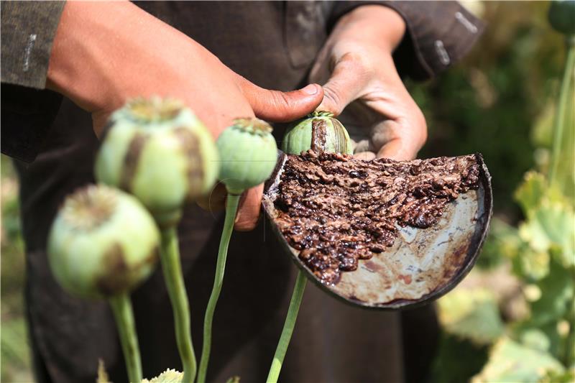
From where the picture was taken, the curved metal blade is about 58 cm away.
